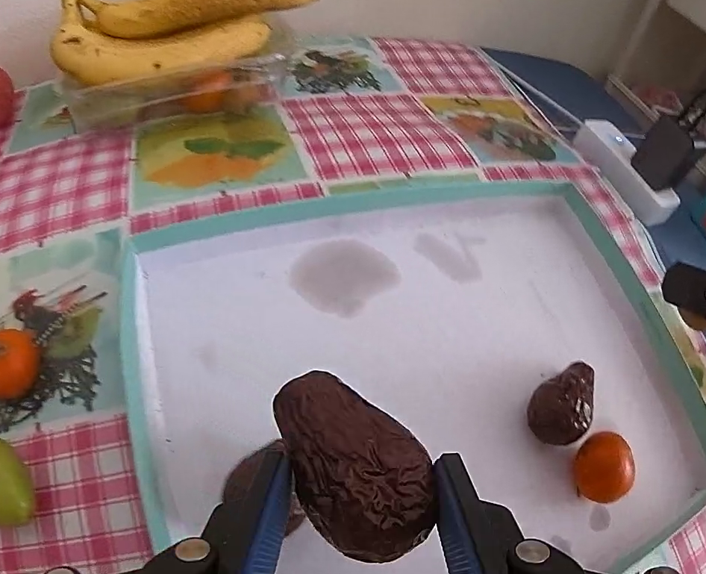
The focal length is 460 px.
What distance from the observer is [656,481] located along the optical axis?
0.207 m

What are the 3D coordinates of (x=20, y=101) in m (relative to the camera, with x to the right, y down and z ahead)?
(-0.329, -0.199, 0.344)

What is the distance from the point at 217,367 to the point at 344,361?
6.3cm

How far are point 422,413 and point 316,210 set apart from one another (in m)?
0.123

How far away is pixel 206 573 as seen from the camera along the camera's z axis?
0.212 feet

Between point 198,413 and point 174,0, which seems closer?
point 198,413

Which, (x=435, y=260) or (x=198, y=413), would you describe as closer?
(x=198, y=413)

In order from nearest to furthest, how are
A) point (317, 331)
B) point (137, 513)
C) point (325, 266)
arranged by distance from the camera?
point (137, 513) → point (317, 331) → point (325, 266)

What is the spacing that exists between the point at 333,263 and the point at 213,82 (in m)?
0.164

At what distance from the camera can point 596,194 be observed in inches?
13.48

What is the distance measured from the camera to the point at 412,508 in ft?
0.321

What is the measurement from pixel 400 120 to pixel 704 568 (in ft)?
1.292

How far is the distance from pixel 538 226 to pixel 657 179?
14.7 cm

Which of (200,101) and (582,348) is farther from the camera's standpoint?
(200,101)

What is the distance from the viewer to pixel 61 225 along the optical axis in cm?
24.9

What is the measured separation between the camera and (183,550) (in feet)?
0.225

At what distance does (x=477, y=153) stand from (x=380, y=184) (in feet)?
0.310

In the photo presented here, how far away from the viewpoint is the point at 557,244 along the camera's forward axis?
30.0cm

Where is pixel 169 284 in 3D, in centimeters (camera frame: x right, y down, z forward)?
(-10.0, -0.3, 23.6)

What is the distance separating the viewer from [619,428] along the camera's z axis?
224 mm

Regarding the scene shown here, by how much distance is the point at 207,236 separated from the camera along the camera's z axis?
23.7cm

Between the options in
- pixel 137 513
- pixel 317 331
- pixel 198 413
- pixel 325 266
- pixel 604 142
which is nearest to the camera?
pixel 137 513

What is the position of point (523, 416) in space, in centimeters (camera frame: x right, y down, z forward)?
(8.9, 6.6, 22.1)
